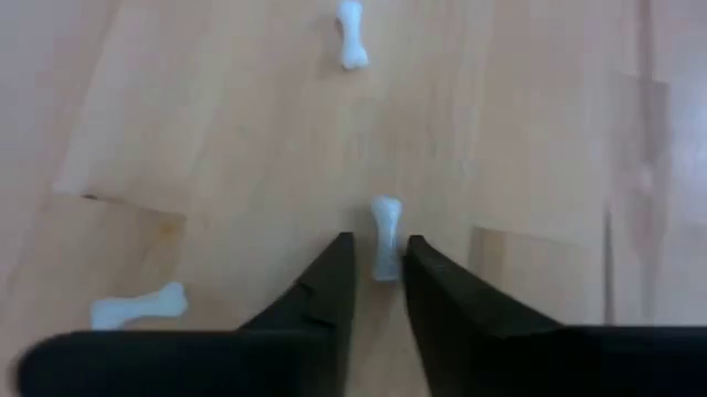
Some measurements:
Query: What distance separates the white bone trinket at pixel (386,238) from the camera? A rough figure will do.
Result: Approx. 104mm
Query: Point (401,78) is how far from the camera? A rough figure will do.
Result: Approx. 114mm
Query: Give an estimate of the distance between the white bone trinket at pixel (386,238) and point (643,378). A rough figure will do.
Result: Approx. 71mm
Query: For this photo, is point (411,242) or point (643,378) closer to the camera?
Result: Point (643,378)
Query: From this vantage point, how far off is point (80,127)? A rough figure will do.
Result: Approx. 105mm
